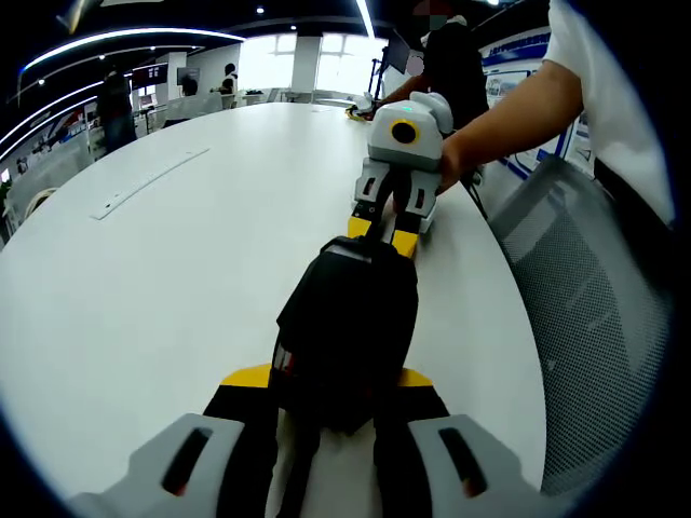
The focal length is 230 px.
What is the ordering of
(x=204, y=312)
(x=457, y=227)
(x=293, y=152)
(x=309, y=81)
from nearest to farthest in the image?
1. (x=204, y=312)
2. (x=457, y=227)
3. (x=293, y=152)
4. (x=309, y=81)

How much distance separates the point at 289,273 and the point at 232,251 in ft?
0.19

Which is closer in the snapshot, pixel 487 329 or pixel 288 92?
pixel 487 329

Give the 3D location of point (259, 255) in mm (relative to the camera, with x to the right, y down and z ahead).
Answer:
(-67, -8, 192)

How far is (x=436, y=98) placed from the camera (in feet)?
0.55

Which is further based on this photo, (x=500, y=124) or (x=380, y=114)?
(x=500, y=124)

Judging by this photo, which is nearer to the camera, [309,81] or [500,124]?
[500,124]

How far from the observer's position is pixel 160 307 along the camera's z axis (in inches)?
5.29

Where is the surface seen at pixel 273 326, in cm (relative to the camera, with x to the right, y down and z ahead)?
(-4.2, 4.2, 14.5)

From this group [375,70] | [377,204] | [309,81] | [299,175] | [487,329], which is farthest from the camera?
[309,81]

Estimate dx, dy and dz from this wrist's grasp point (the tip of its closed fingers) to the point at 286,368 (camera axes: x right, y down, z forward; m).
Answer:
(-0.020, -0.025, -0.048)

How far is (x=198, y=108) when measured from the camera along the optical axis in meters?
1.19

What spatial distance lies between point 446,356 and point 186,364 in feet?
0.59

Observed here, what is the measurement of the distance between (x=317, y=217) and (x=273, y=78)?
19.760 ft

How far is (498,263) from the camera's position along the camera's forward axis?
0.784 feet

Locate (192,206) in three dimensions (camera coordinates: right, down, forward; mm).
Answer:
(-177, -71, 235)

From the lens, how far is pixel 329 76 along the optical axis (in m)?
3.99

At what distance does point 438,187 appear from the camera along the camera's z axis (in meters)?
0.21

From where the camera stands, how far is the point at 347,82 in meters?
4.04

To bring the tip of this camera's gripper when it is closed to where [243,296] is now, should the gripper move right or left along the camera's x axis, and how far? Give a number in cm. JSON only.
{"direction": "left", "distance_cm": 7.2}

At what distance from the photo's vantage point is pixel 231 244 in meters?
0.20

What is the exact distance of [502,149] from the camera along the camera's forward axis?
231 millimetres

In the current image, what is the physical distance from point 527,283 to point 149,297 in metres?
0.41

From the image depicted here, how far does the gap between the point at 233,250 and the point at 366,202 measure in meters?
0.13

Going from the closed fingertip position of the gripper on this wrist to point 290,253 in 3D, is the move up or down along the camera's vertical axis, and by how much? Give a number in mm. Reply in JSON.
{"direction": "up", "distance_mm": 68}

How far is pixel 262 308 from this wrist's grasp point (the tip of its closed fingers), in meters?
0.07

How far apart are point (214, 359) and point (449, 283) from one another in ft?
0.68
